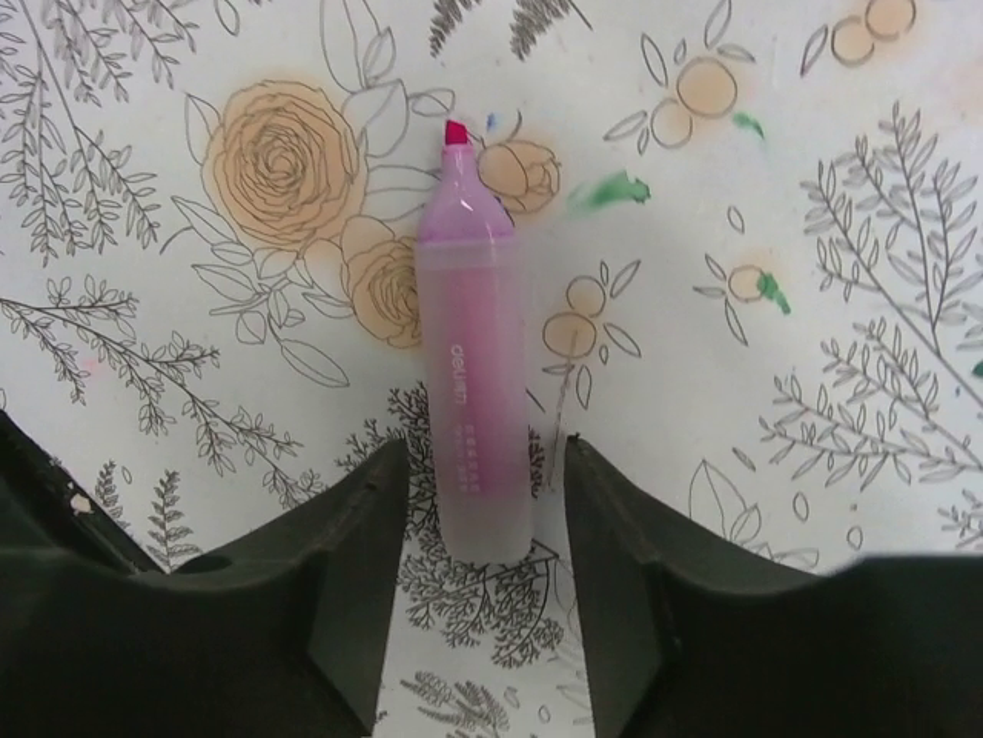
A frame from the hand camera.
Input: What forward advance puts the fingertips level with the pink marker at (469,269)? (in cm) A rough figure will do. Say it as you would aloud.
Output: Two centimetres
